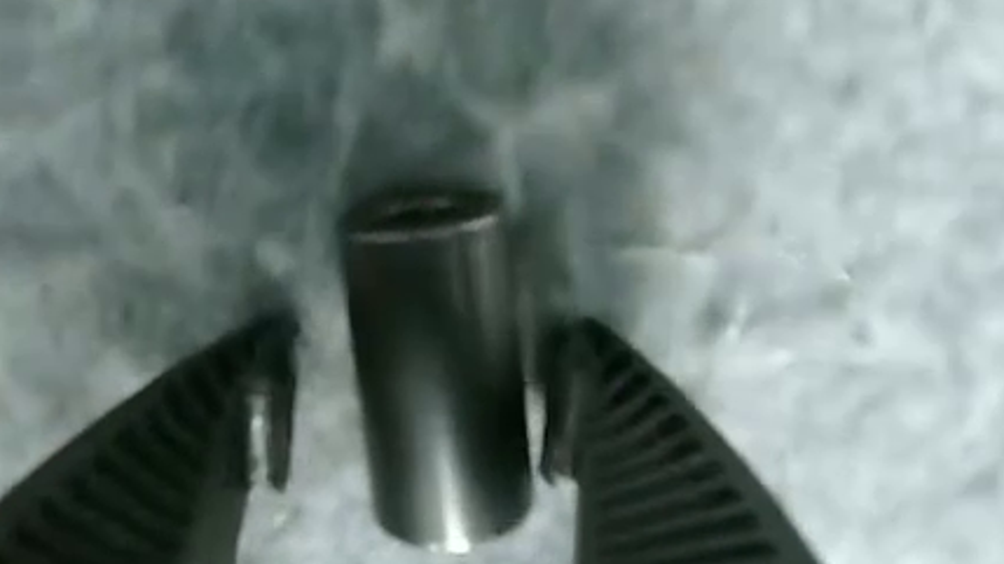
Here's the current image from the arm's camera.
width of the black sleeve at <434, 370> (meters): 0.016
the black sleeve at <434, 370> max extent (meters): 0.034
